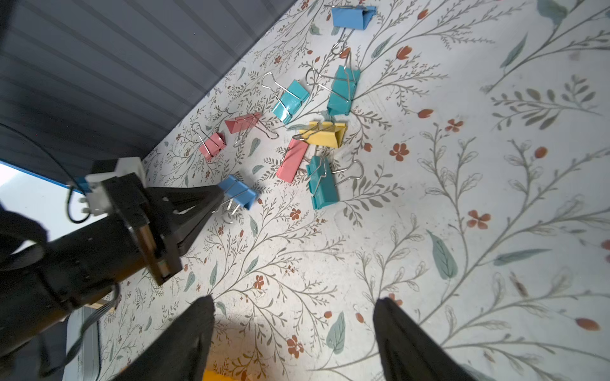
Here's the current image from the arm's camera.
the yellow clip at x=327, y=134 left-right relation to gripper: right
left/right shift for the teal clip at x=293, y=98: left by 0.2 in
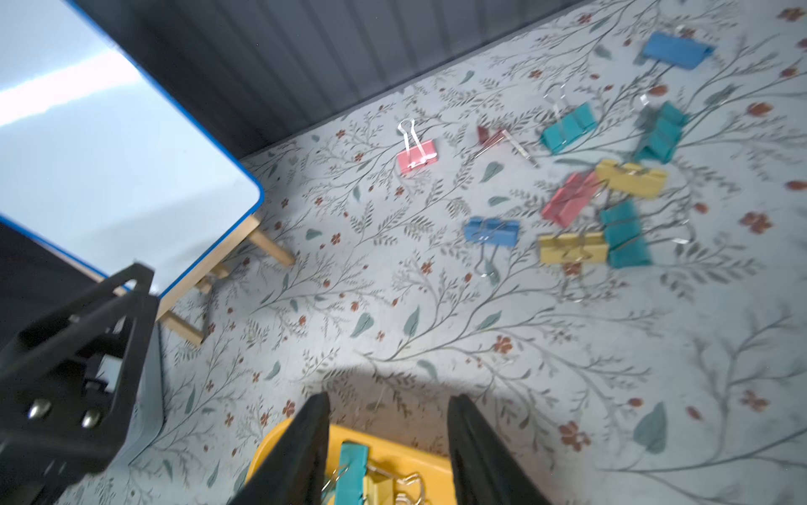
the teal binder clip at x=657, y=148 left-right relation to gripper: right
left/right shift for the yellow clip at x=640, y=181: right by 8.7 in
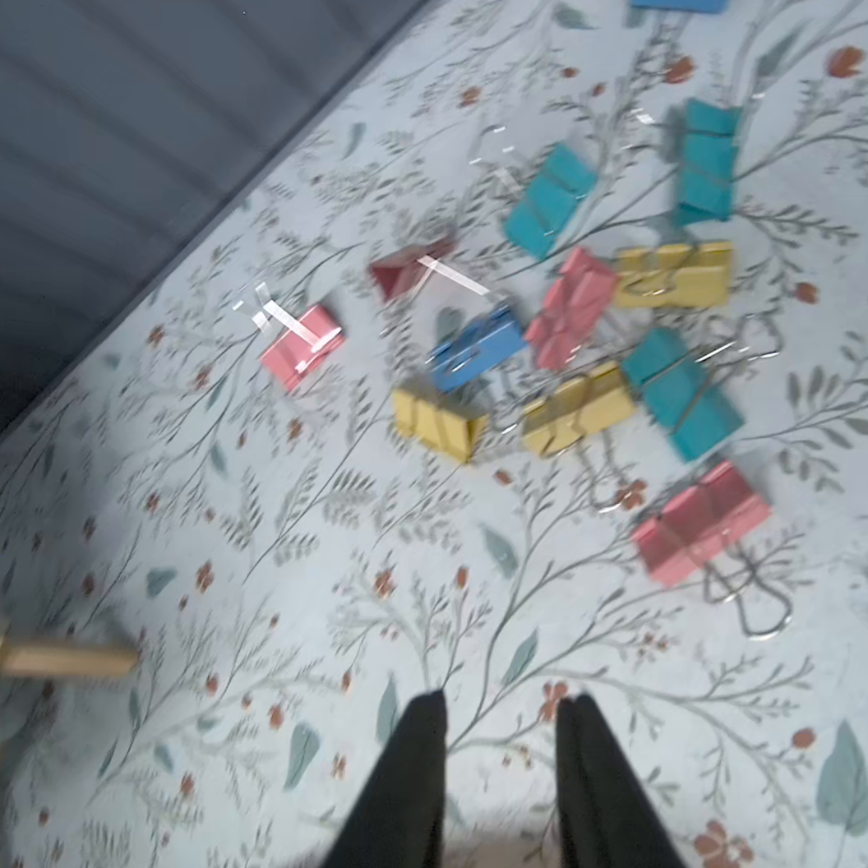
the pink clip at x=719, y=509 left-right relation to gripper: right
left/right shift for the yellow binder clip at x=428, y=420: left by 1.7 in
